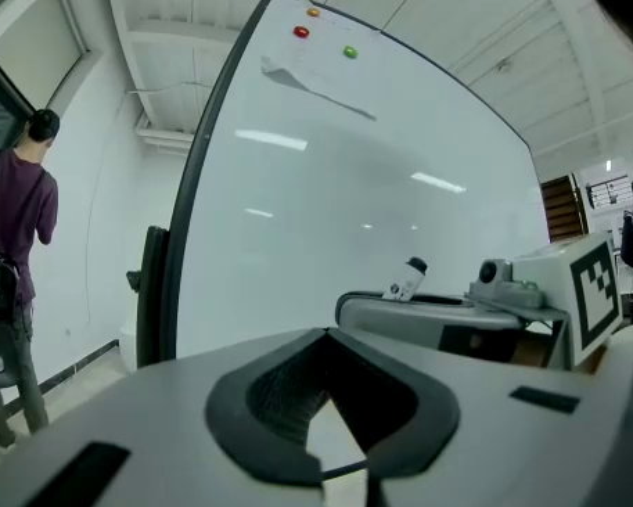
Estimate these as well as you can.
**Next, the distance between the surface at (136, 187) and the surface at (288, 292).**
268.1 cm

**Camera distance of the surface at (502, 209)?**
42.3 cm

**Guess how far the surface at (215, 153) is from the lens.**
20.7 cm

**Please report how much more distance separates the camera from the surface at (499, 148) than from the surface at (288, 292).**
23.9 cm

